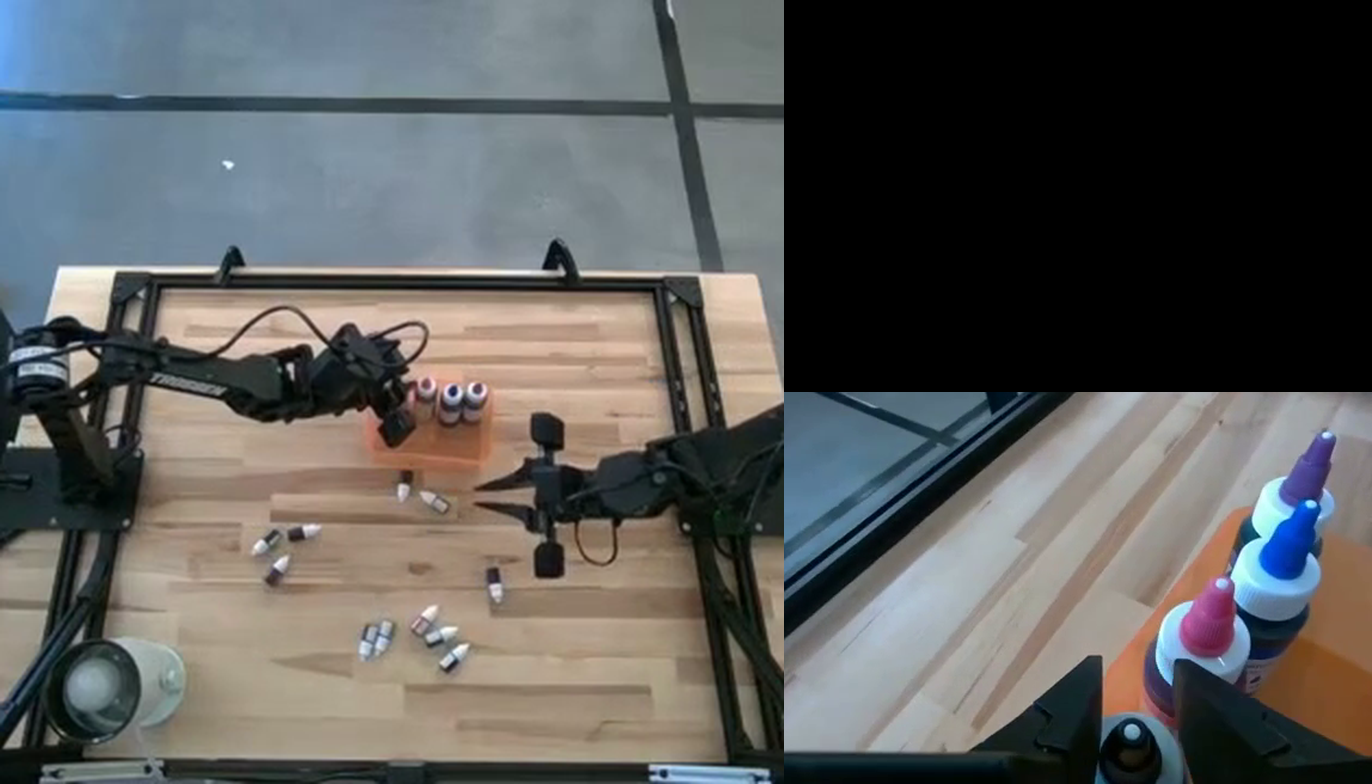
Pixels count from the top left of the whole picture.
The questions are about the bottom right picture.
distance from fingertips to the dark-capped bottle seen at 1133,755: 3 cm
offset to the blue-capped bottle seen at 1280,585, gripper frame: right: 4 cm, up: 2 cm, forward: 2 cm
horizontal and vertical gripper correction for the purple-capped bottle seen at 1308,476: right: 6 cm, up: 5 cm
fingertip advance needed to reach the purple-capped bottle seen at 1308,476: 5 cm
